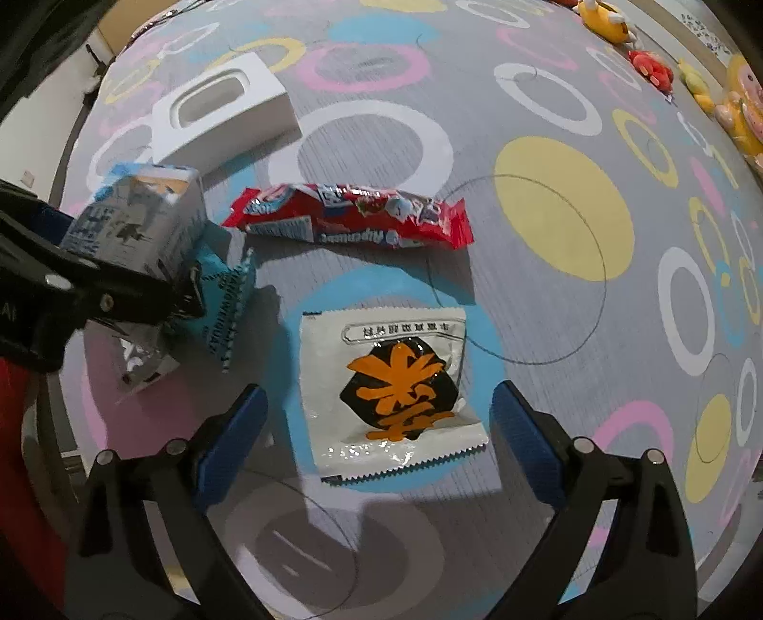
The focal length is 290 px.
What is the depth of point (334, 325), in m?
0.12
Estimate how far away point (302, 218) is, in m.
0.13
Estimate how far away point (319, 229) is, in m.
0.13
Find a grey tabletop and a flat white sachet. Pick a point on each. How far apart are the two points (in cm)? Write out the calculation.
Grey tabletop: pixel (477, 71), depth: about 18.0 cm
Flat white sachet: pixel (391, 390), depth: about 11.0 cm
Offset across the image: about 24.3 cm
Depth offset = 18.0 - 11.0 = 7.0 cm
Distance = sqrt(offset across the image^2 + depth offset^2) = sqrt(24.3^2 + 7.0^2) = 25.3 cm
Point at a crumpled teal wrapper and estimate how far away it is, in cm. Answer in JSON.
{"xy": [229, 300], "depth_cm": 11.0}
